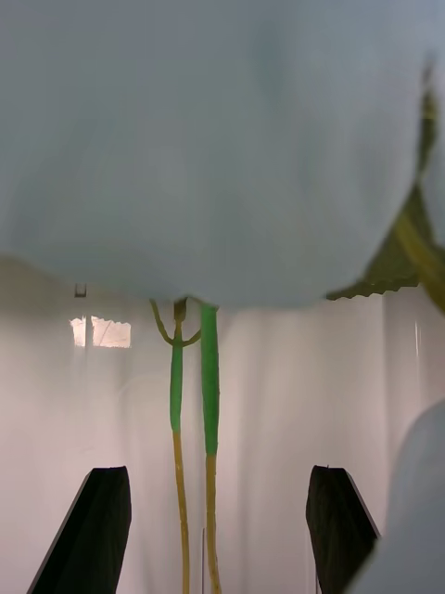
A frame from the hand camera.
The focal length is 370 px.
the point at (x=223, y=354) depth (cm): 17
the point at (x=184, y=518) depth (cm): 16
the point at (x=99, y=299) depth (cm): 17
